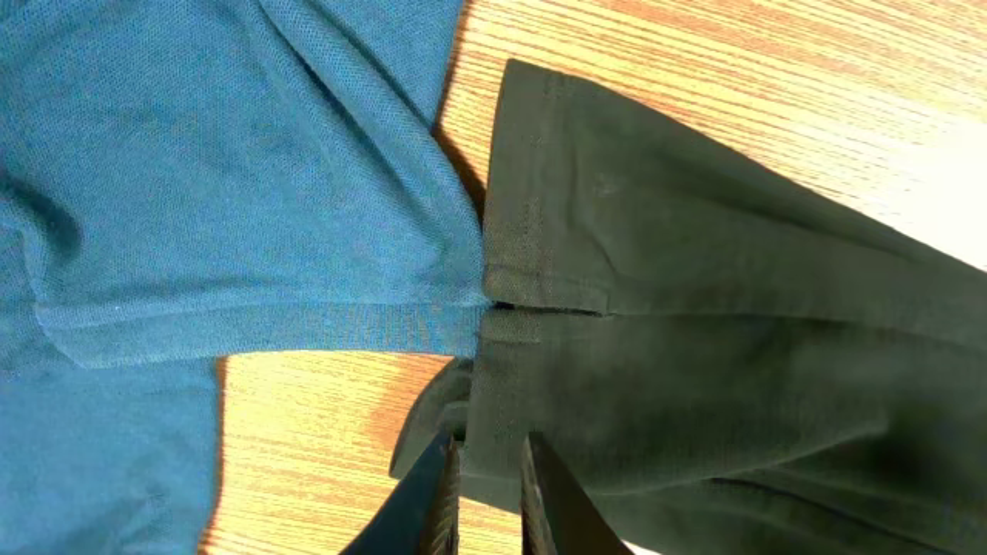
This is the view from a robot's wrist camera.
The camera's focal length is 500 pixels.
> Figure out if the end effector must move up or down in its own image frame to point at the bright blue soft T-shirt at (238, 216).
Up, as the camera sees it.
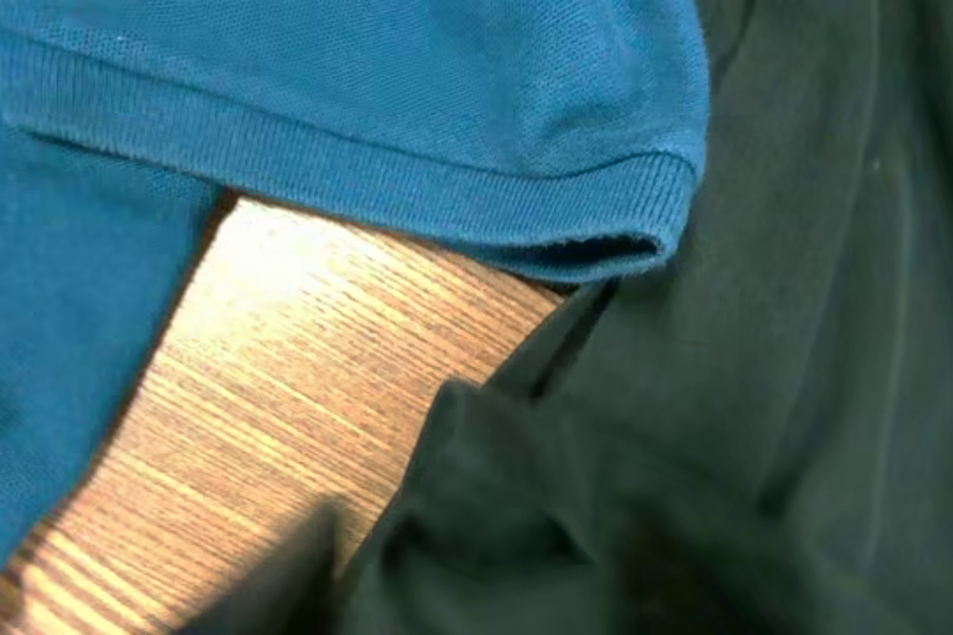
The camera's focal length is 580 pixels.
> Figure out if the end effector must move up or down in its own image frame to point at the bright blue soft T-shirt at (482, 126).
Up, as the camera sees it.
